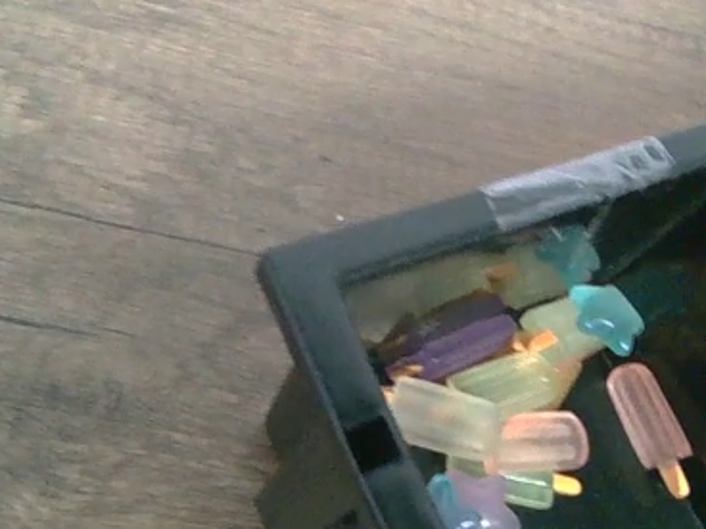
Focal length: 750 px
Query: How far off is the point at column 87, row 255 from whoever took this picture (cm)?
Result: 19.4
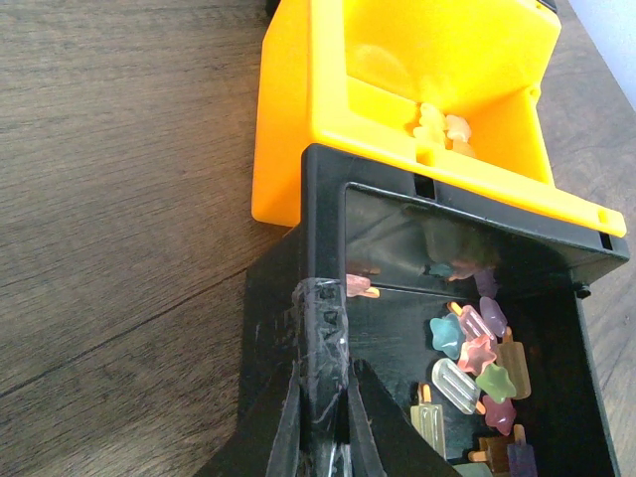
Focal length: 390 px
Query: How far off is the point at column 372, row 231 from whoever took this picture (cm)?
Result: 12.1
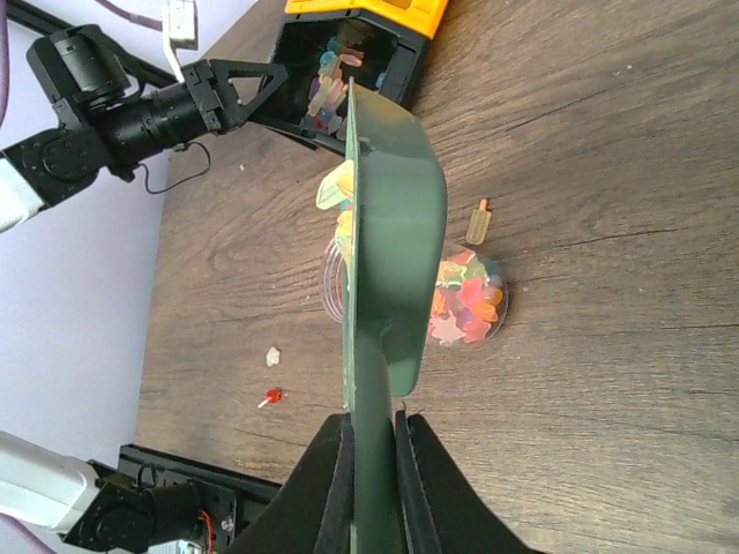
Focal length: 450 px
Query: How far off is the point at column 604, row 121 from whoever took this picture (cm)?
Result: 30.3
